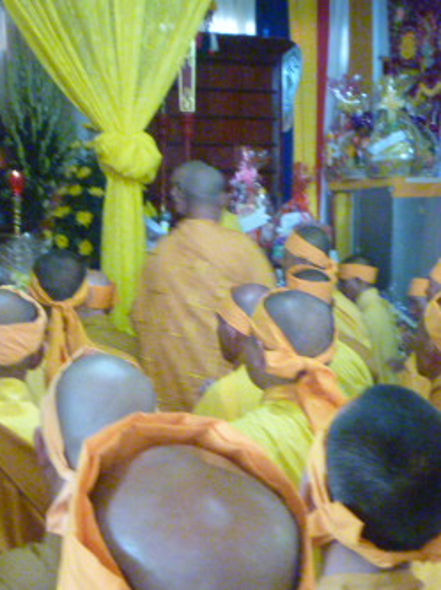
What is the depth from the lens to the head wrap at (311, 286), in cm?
405.0
